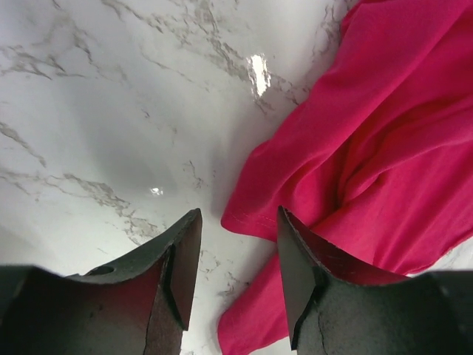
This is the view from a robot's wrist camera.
(1) How much lateral travel brings the tool tip in line with the red cloth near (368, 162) (mm)? Count right as positive.
Solution: 68
(2) How far is it, along the gripper's heading, from the fingertips to the red cloth (mm)?
Solution: 20
